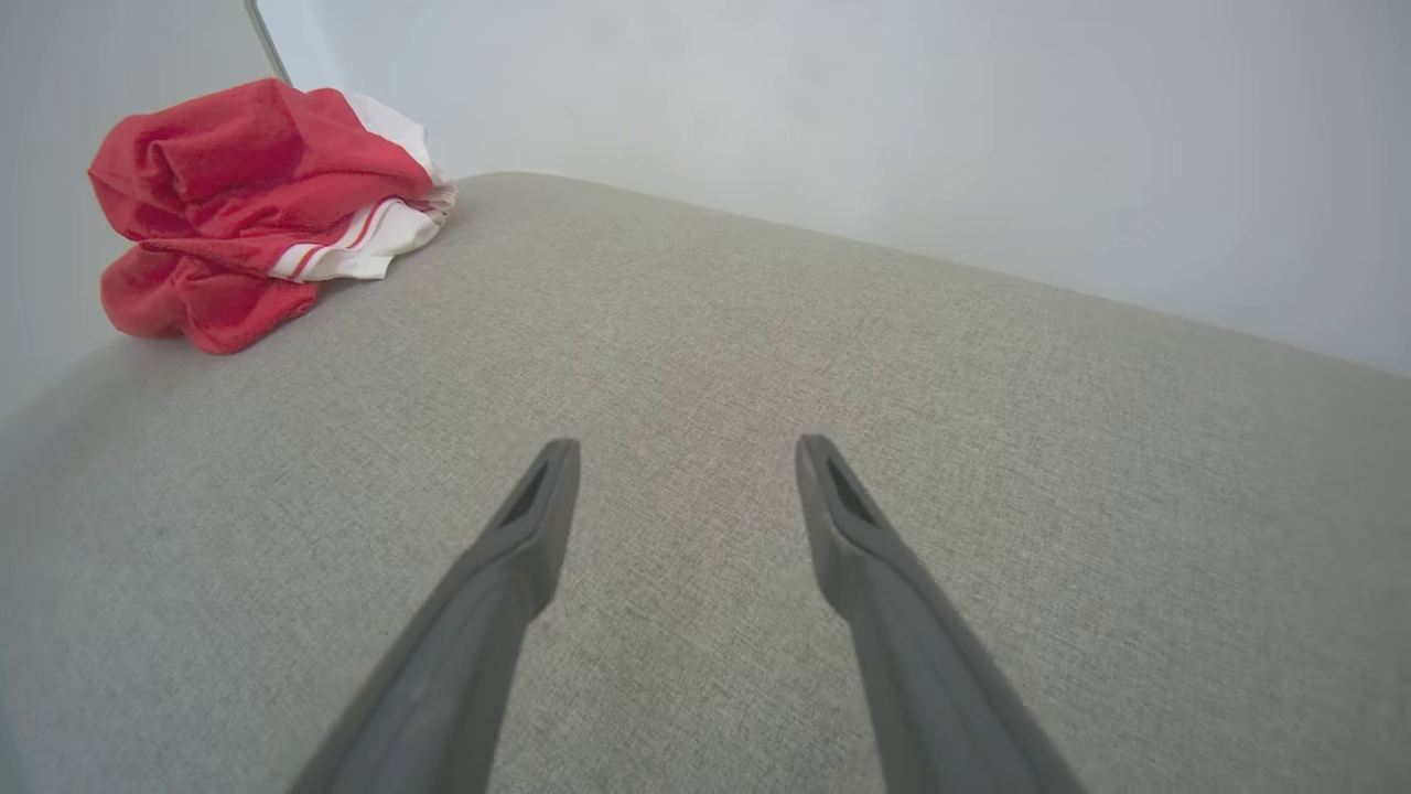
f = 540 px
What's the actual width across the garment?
7.1 in

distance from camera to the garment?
13.6 in

